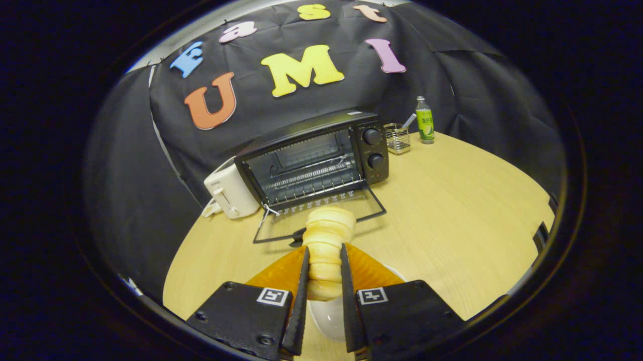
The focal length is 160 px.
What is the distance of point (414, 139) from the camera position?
0.57 metres

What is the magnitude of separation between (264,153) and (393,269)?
337mm

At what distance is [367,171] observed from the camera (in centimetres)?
35.3

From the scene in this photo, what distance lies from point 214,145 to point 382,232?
0.80 meters

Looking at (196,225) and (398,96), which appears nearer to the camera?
(196,225)

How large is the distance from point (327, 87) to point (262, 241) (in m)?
0.72

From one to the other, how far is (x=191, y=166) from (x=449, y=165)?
3.669 feet

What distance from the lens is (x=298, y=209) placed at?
38.1 cm

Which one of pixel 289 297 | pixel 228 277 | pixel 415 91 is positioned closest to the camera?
pixel 289 297

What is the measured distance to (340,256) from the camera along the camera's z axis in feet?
0.41

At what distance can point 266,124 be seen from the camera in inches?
25.21

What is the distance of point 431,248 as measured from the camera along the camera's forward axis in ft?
0.63

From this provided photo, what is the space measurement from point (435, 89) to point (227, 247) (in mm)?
1235

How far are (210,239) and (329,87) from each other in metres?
0.82

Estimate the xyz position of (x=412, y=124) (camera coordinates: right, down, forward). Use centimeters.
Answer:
(45.5, -35.6, 70.7)

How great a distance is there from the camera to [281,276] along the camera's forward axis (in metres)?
0.09

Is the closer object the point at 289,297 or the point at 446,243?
the point at 289,297

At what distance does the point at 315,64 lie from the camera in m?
0.55

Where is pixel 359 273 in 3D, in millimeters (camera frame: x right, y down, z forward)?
(22, 69, 90)

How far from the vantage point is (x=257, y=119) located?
2.042ft

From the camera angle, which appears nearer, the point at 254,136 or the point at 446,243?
the point at 446,243

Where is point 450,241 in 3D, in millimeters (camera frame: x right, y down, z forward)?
(203, 110, 187)

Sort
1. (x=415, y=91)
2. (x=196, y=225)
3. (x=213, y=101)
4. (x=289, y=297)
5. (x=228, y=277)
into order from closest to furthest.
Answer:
(x=289, y=297)
(x=228, y=277)
(x=196, y=225)
(x=213, y=101)
(x=415, y=91)
